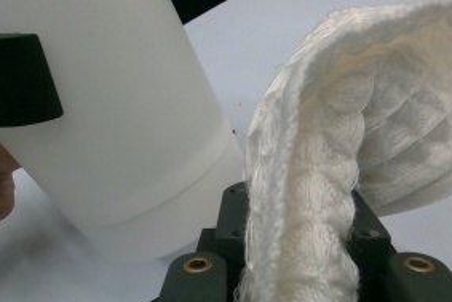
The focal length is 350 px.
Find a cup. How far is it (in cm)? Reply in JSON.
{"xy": [106, 120], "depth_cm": 11.3}
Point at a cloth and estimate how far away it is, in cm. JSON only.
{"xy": [401, 104], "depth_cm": 10.2}
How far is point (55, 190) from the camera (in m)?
0.13
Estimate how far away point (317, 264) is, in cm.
7.2
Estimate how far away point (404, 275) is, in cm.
6.8
